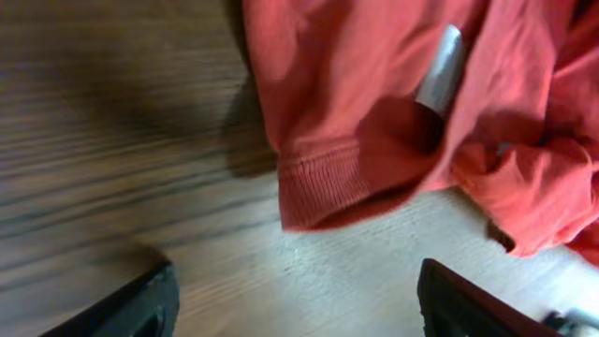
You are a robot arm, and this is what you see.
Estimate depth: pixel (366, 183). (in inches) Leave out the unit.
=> 3.9
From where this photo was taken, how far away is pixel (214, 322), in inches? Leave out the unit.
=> 4.5
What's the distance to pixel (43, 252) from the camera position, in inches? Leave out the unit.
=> 3.0
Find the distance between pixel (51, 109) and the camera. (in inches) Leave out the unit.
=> 2.7
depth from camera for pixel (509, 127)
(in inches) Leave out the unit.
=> 6.0
